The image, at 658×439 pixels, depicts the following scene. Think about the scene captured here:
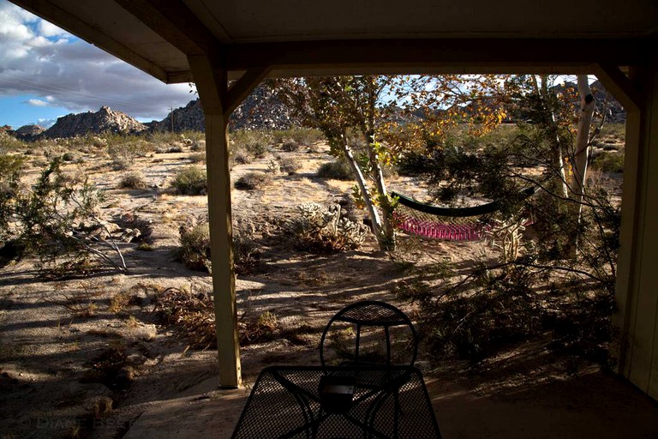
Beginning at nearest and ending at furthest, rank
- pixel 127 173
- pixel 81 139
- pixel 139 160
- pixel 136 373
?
pixel 136 373
pixel 127 173
pixel 139 160
pixel 81 139

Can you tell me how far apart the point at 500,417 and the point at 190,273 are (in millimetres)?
4467

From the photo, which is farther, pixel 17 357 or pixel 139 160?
pixel 139 160

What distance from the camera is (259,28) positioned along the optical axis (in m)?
2.68

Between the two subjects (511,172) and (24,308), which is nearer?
(511,172)

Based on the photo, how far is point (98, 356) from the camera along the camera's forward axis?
3.91m

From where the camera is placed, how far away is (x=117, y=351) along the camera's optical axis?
157 inches

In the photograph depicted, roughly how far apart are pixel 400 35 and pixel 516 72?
0.94m

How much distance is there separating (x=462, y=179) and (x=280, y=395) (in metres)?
1.98

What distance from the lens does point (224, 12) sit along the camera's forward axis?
240cm

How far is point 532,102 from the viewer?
3377 millimetres

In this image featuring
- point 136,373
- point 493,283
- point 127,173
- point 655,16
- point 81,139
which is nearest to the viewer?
point 655,16

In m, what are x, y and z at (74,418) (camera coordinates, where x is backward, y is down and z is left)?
(-2.98, 1.35, 1.73)

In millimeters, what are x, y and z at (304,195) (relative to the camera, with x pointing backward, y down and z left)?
(-9953, -555, 555)

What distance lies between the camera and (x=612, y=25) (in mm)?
2635

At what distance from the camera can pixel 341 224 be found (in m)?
8.05

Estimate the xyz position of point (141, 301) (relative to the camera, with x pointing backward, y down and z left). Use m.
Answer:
(-5.15, 0.96, 2.20)

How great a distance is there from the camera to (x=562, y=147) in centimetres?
353

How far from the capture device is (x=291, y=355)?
391 cm

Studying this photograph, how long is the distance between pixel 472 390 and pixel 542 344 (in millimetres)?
1014

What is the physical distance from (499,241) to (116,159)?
11841mm

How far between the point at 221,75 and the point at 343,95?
319 cm
